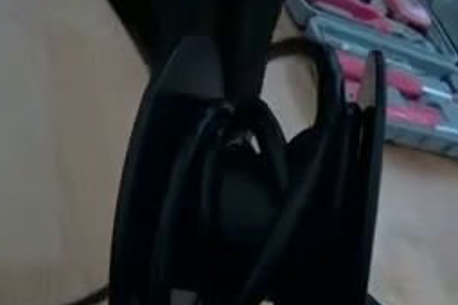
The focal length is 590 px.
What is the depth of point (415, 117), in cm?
49.3
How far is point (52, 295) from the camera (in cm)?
26.7
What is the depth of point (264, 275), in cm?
9.5
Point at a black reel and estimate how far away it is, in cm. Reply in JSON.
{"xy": [245, 205], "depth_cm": 10.4}
